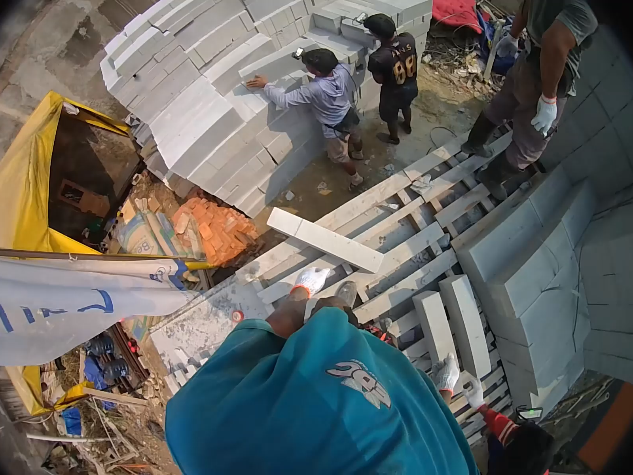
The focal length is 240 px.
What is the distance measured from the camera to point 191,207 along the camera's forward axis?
2.091 metres

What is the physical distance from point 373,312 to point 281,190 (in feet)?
6.395

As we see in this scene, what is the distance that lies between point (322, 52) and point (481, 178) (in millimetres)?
1348

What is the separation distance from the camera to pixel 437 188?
4.560 ft

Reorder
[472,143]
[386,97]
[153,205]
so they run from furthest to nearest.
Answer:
[153,205], [386,97], [472,143]

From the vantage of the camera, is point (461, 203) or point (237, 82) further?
point (237, 82)

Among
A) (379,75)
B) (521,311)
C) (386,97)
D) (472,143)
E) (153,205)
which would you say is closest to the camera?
(521,311)

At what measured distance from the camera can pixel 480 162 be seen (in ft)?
4.601

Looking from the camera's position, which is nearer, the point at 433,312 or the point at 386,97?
the point at 433,312

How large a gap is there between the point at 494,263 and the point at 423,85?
2954 mm

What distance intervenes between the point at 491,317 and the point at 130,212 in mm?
4116

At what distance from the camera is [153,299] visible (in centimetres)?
128.6

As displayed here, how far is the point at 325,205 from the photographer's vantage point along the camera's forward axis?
2.650 m

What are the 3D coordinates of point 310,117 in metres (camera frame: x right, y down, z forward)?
(-0.048, -1.125, 2.093)

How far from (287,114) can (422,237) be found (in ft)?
4.686

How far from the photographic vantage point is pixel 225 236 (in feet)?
6.981

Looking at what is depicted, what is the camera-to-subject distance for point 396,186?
1401 millimetres

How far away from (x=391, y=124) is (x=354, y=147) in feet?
1.627

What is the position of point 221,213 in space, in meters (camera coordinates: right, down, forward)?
(-0.962, -0.245, 2.346)

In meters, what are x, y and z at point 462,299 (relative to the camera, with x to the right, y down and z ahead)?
(0.748, 0.311, 1.053)

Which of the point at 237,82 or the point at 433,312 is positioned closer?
the point at 433,312

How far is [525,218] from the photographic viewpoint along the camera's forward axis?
110.1 centimetres

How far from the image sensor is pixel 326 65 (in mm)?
1308
